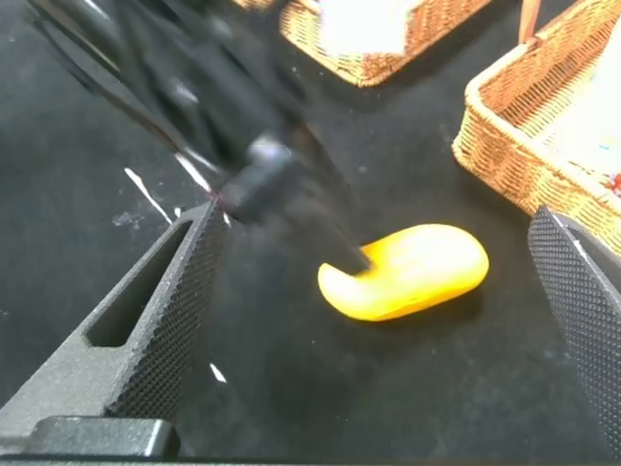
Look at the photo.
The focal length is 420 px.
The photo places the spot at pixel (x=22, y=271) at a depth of 0.374 m.
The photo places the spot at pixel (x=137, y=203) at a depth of 0.395 m.
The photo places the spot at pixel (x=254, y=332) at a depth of 0.322 m.
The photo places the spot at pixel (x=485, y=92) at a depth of 0.337 m.
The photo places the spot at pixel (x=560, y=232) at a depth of 0.105 m.
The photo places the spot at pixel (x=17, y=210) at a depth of 0.408 m.
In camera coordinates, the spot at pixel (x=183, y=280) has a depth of 0.100 m.
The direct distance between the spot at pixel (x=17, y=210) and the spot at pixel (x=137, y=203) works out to 0.114 m.
